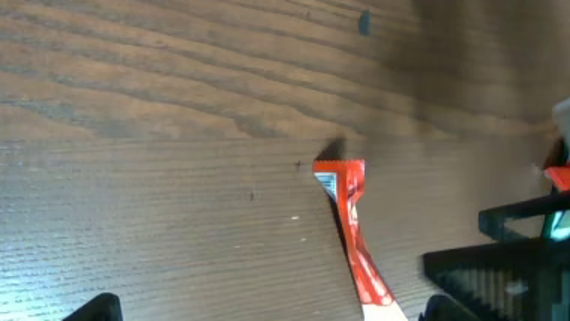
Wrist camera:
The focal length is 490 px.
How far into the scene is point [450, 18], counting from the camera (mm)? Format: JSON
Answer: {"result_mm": 378}
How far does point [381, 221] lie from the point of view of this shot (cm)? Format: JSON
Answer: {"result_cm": 37.1}
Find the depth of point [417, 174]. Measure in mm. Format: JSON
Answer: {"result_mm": 386}
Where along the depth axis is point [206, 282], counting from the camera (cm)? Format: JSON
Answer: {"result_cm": 29.1}
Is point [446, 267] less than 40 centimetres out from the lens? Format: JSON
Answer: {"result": true}
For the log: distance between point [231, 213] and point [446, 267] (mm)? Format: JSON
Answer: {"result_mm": 125}
